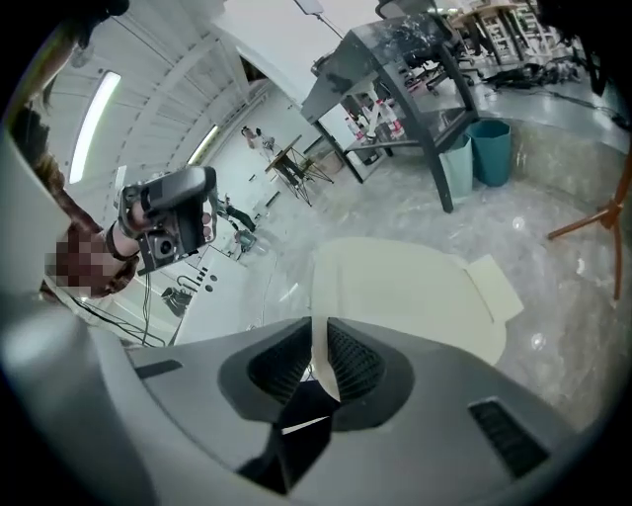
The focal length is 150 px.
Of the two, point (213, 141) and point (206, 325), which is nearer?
point (206, 325)

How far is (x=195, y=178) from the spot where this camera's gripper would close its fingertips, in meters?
0.167

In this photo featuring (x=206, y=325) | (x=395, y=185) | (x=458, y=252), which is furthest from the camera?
(x=206, y=325)

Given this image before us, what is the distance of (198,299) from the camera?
4.479 feet

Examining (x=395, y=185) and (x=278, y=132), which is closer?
(x=395, y=185)

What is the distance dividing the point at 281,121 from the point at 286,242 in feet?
14.595

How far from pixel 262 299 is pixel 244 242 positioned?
1989 mm

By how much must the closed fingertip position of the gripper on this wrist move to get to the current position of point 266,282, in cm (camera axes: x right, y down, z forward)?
(-59.8, 34.2, 151.8)

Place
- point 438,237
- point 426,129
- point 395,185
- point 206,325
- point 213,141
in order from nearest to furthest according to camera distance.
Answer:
point 426,129 → point 438,237 → point 395,185 → point 206,325 → point 213,141

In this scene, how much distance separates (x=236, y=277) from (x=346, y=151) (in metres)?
2.139

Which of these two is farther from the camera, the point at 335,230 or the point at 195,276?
the point at 195,276

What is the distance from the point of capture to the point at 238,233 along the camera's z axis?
3011 mm

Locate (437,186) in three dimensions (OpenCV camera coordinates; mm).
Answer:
(546, -282, 551)

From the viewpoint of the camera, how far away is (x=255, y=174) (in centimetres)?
439.8

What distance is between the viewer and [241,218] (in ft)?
12.688

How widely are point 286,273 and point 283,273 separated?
5.1cm

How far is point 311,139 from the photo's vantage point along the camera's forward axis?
435.3cm

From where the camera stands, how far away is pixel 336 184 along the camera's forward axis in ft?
6.108

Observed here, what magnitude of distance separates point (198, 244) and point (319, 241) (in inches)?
46.68

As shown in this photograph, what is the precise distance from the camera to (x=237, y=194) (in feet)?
14.646

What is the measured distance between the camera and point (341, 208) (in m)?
1.417

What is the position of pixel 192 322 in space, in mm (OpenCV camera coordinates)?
(-1295, 766, 1152)

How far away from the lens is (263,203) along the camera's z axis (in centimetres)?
474.2

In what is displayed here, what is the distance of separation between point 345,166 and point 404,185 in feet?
4.386

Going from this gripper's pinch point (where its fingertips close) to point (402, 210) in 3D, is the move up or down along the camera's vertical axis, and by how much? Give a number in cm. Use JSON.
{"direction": "up", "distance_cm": 28.6}

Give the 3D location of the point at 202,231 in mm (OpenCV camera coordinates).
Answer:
(-149, -20, 163)

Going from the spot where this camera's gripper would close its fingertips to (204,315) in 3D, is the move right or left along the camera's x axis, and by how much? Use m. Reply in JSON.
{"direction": "left", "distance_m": 1.225}
